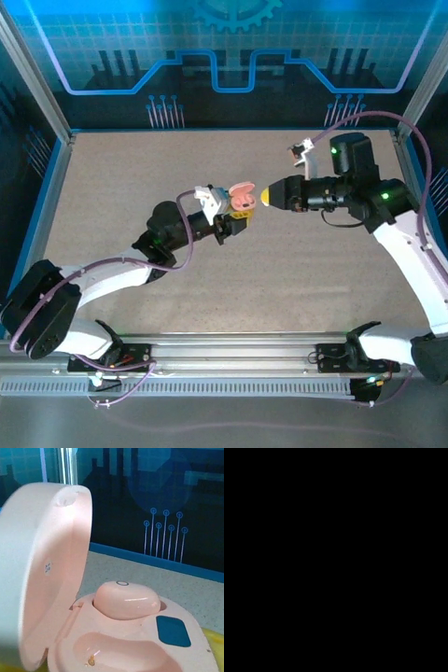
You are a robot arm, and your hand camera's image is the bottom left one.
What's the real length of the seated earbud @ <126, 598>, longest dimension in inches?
about 0.8 in
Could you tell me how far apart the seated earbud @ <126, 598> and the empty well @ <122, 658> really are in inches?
about 0.8 in
